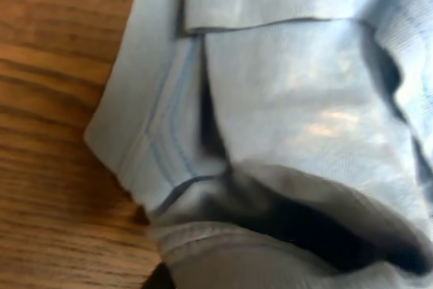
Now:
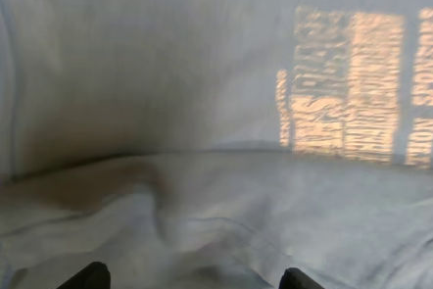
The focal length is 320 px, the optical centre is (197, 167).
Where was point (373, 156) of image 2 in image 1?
out of view
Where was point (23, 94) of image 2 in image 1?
out of view
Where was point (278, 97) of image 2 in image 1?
out of view
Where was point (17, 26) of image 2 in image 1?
out of view
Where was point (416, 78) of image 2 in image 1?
out of view
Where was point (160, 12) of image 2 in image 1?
out of view
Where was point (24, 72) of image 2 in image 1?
out of view
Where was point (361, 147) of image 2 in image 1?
out of view
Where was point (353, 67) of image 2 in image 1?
out of view
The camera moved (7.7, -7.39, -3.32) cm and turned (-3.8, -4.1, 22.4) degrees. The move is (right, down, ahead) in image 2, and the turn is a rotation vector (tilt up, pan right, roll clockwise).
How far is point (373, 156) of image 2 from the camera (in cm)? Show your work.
In image 1: out of view, so can't triangulate
Depth by eye ≈ 15.0 cm
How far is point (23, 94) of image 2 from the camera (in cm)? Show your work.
In image 1: out of view, so can't triangulate
Depth by eye ≈ 13.0 cm
